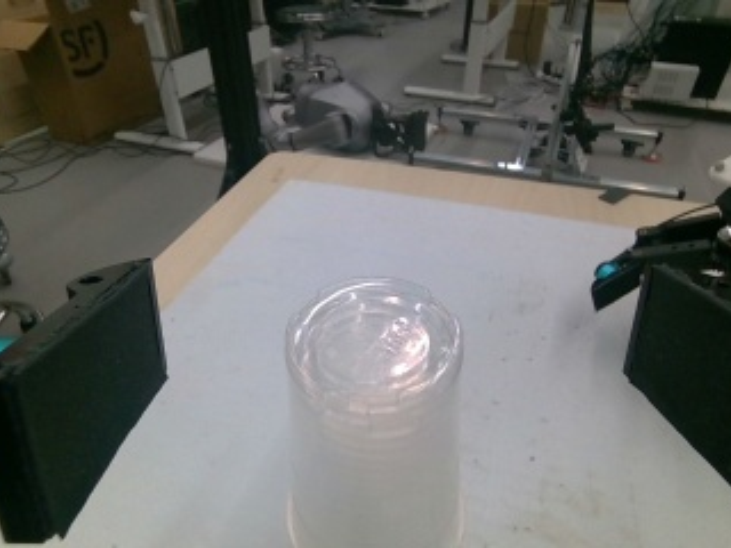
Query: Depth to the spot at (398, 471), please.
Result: 141 mm
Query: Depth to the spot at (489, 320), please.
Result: 411 mm
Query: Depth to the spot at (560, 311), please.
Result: 421 mm
